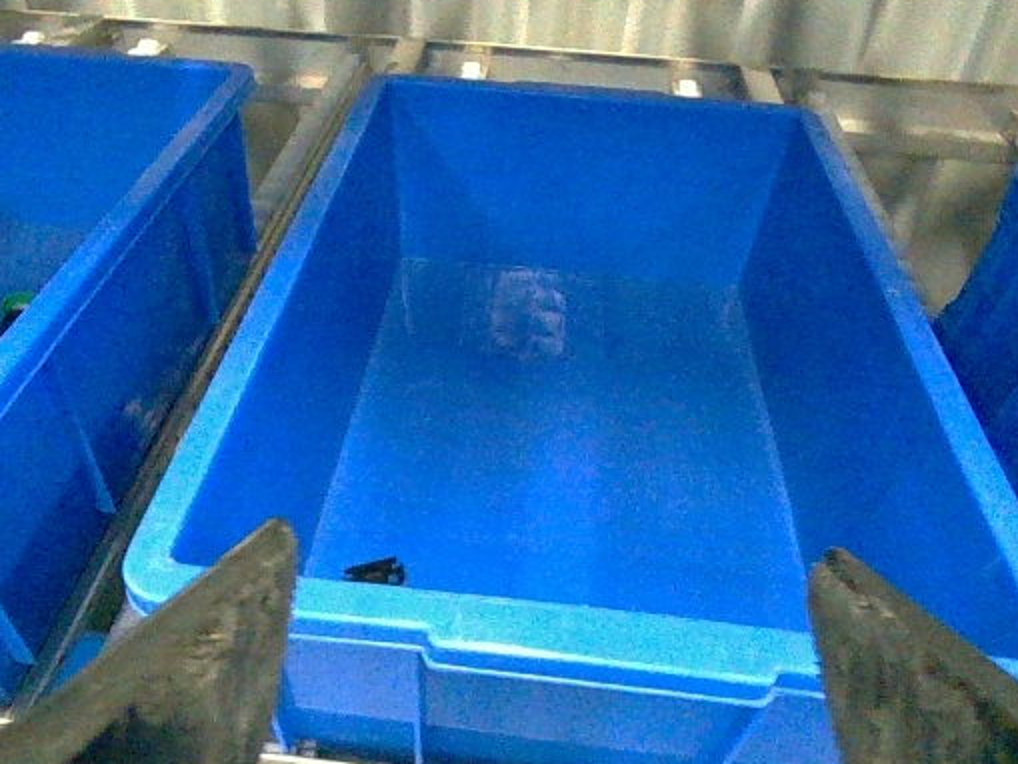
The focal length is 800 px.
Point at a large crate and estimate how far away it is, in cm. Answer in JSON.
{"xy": [589, 355], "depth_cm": 66.4}
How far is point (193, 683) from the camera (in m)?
0.074
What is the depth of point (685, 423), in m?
0.606
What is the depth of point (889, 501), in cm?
40.6
